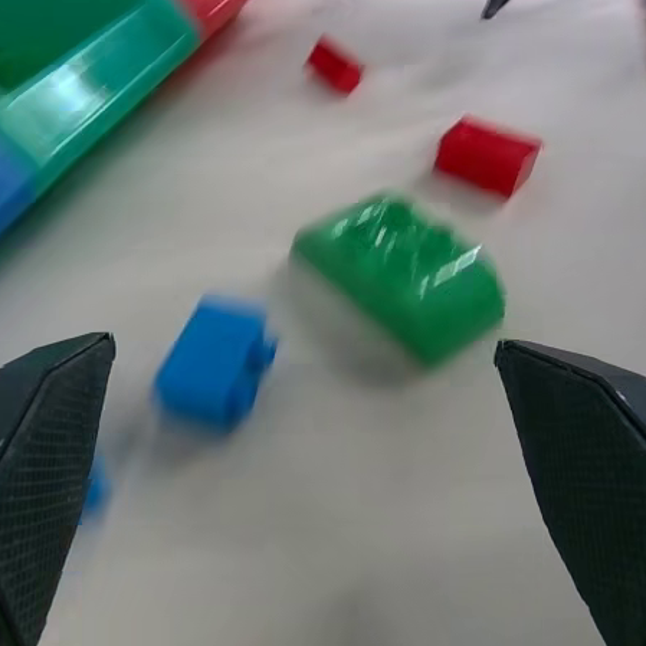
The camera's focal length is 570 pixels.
Prompt: If the arm picks up objects in order from the right of the image to the left, which does it grab first, the small blue block at (206, 381) or the green block at (425, 282)?
a. the small blue block b. the green block
Response: b.

Prompt: Pushing it toward the image centre, which direction does the small blue block at (206, 381) go: left or right?
a. right b. left
Response: a.

Prompt: If a sonar at the camera pinged, whose echo would come back last, the small blue block at (206, 381) or the red block at (488, 156)?
a. the small blue block b. the red block
Response: b.

Prompt: In the OpenGL convention, where the camera looks down the negative z axis, which object has the more negative z value, the red block at (488, 156) or the small blue block at (206, 381)?
a. the small blue block b. the red block
Response: b.

Prompt: Is the green block at (425, 282)'s pixel x-coordinate less than half the image width?
a. yes b. no
Response: b.

